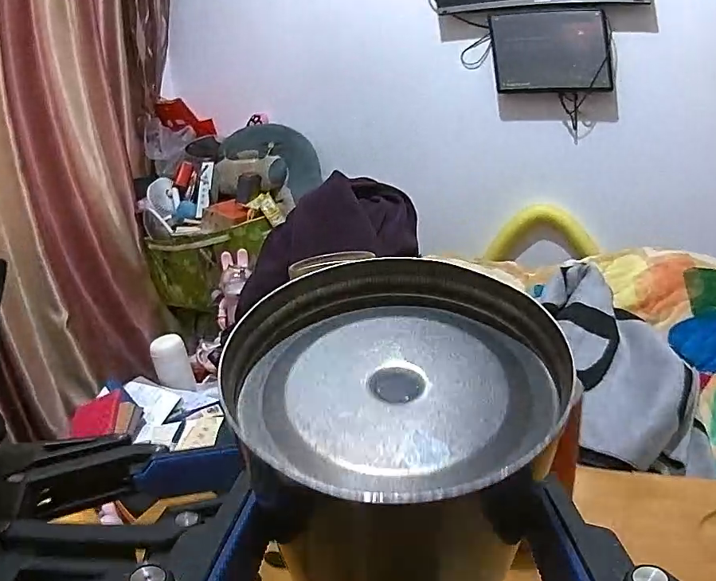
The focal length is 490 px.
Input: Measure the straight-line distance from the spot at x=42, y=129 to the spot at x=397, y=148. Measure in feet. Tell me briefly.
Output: I get 4.6 feet.
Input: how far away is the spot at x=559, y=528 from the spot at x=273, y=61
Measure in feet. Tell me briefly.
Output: It comes to 7.2 feet.
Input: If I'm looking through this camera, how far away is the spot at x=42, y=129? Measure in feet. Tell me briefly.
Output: I'd estimate 5.0 feet.
